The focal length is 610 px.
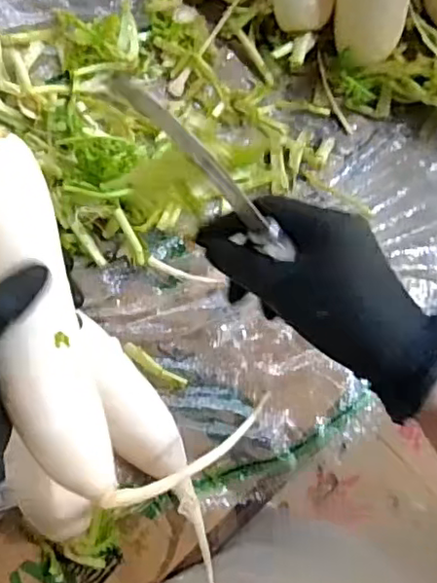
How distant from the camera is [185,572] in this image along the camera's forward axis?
0.45 metres

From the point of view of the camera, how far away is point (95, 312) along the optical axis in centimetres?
47.8

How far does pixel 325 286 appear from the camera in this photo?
1.094 feet

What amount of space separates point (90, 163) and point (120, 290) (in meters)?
0.10

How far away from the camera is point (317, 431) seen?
0.48 meters

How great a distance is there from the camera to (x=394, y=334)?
0.32 metres

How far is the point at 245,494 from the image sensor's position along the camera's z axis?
0.47 metres

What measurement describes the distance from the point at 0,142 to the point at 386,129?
0.38 meters

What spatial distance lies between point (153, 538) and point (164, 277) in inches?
7.74

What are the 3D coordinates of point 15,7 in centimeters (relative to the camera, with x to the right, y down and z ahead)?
(-18.4, -25.9, 51.8)

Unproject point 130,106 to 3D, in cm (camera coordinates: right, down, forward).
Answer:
(-7.6, -16.0, 51.1)

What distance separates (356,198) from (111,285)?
0.22 metres

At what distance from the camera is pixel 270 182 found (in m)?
0.52

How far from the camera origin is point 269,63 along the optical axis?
21.52 inches

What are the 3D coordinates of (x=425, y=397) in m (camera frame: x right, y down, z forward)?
(0.096, 0.049, 0.314)

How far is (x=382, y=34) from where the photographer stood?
1.699 ft
